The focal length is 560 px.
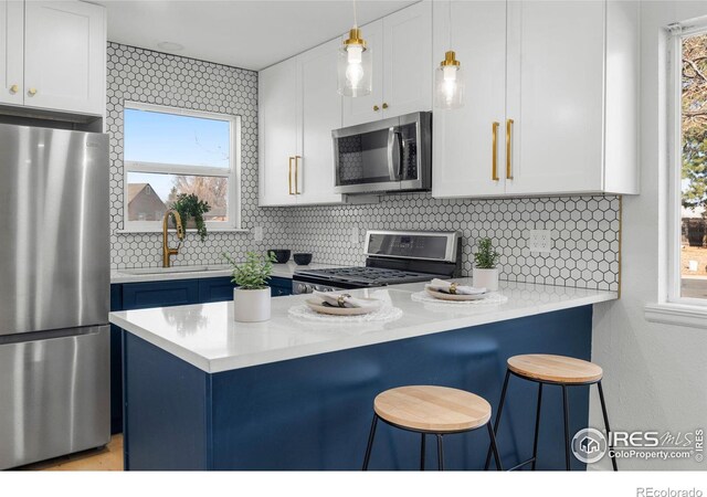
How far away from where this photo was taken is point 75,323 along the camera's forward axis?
2904 mm

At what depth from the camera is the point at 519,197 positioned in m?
2.87

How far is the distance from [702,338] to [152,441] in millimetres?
2185

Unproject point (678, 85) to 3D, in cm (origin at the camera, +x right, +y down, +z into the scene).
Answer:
(143, -72, 245)

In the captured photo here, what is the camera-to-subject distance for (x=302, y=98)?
3938 millimetres

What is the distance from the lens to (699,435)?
236 centimetres

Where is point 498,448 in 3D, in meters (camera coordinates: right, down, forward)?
(0.57, 0.79, 2.21)

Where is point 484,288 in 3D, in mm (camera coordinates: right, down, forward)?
(543, 167, 2314)

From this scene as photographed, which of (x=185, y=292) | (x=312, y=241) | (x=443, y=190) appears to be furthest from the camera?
(x=312, y=241)

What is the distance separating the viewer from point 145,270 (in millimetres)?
3838

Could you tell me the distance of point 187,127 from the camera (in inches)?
167

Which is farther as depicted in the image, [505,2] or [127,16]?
[127,16]

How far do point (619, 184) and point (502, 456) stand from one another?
1.24 m

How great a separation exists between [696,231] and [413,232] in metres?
1.53

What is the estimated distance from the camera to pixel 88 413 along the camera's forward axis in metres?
2.94

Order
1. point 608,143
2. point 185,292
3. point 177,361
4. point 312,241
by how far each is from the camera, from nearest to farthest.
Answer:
point 177,361, point 608,143, point 185,292, point 312,241

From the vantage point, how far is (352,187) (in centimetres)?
344

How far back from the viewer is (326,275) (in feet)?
10.6

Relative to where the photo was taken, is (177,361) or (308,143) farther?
(308,143)

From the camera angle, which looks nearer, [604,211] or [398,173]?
[604,211]

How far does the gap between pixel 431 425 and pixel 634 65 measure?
75.8 inches

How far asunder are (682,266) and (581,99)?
0.88 m

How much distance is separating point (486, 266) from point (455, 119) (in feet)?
2.59
